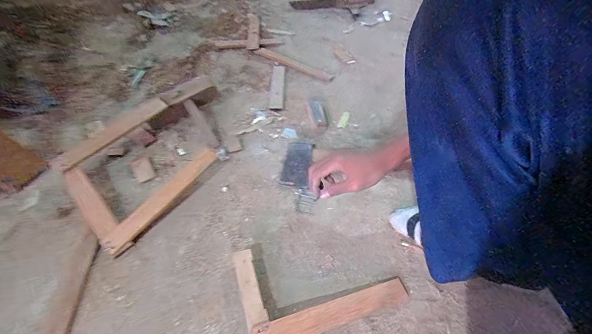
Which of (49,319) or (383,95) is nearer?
(49,319)

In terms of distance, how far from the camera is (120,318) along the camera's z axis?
41.8 cm

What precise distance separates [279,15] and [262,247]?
978 millimetres

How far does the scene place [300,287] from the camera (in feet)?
1.50

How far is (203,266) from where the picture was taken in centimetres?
47.4

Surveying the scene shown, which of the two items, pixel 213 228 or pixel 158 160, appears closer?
pixel 213 228

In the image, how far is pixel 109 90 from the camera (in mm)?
746

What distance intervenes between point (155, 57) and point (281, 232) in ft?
2.33

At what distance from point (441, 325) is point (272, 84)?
2.287 ft

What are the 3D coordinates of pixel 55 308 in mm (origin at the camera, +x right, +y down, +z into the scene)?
(-366, 215, 419)

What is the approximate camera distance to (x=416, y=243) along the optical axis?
1.681 ft

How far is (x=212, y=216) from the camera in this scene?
1.772 feet

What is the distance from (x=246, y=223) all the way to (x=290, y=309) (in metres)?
0.18

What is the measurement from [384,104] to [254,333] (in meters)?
0.66

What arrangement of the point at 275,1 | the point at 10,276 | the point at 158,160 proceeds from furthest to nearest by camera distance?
the point at 275,1, the point at 158,160, the point at 10,276

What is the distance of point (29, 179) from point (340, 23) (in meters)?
1.07

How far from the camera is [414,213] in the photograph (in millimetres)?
539

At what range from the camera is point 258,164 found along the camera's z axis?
63.5 cm

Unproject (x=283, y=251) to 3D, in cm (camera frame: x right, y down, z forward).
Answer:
(-2.3, 15.3, 50.0)

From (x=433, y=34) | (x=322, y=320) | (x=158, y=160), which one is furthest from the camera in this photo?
(x=158, y=160)

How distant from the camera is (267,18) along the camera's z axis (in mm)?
1093

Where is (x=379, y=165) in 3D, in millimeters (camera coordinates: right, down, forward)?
(136, -3, 450)
